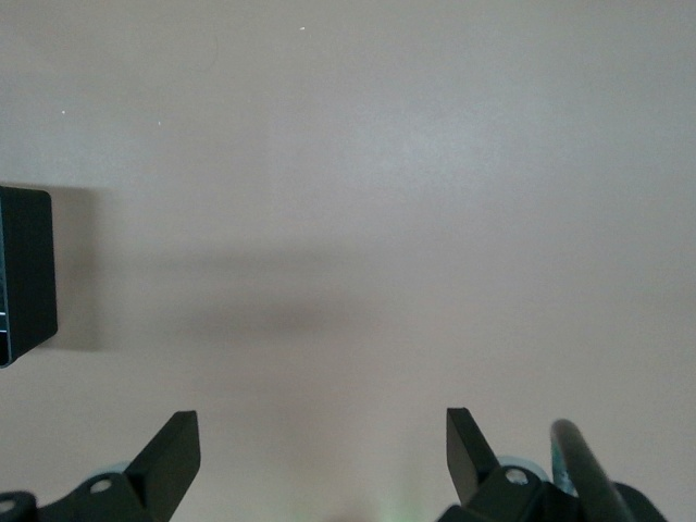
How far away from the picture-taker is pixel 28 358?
2.195 ft

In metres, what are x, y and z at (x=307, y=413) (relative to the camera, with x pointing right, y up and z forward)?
(-0.070, -0.243, 0.674)

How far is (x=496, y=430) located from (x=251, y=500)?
1.389 ft

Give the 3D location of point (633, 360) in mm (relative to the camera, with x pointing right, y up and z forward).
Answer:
(438, -152, 646)

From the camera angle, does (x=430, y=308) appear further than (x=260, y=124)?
Yes

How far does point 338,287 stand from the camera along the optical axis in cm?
63.8

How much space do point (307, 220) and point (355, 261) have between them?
0.307 feet

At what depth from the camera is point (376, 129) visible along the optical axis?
59.8 centimetres

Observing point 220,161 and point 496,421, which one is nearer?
point 220,161

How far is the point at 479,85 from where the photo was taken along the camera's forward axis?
1.917 feet

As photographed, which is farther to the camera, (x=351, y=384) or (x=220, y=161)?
(x=351, y=384)

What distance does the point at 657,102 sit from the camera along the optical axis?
58.3 cm

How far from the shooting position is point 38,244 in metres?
0.587

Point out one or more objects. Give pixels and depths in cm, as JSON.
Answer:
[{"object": "box", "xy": [23, 273], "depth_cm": 55.7}]

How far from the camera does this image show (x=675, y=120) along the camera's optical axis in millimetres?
586

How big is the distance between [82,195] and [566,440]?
70.2cm

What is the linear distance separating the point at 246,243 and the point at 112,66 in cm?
31.1

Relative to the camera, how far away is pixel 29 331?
0.580 metres
